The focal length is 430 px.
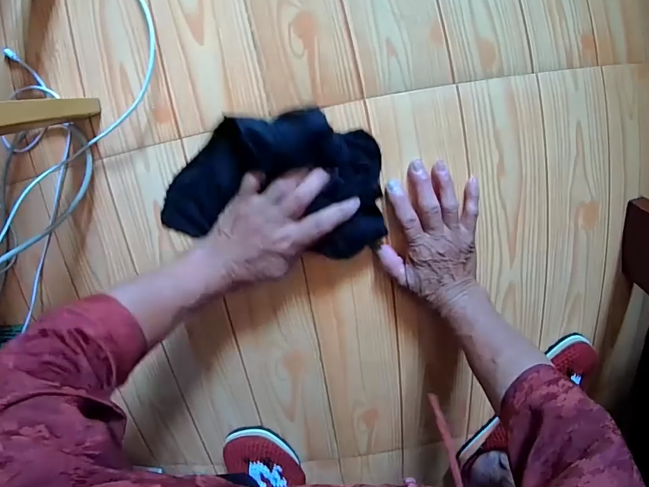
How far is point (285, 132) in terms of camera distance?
38.7 centimetres

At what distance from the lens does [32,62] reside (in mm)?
388

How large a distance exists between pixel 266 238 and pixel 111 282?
22.9 cm

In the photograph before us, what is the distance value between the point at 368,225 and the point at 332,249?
0.045 m

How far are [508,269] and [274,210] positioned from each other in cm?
29.7

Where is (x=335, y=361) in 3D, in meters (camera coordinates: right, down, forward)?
(0.017, 0.151, 0.535)

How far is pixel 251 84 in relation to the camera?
1.347ft

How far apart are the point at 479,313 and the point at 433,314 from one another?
0.287 ft

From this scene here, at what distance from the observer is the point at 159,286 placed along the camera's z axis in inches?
14.59

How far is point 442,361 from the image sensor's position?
54.1 cm

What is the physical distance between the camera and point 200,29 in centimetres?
38.7

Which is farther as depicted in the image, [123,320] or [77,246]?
[77,246]

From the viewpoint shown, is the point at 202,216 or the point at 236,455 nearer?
the point at 202,216

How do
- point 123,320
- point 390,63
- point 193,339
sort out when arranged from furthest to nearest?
point 193,339 → point 390,63 → point 123,320

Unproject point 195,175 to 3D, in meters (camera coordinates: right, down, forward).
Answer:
(-0.136, -0.071, 0.436)

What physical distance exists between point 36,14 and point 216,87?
0.250m

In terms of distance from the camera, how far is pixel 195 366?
21.13 inches

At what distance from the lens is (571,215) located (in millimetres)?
473

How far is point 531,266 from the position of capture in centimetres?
49.8

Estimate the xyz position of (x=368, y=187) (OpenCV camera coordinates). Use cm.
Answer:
(4.5, -5.6, 42.9)

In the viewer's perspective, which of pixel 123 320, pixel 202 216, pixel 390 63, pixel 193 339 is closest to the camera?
pixel 123 320

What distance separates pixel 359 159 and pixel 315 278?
0.489 feet
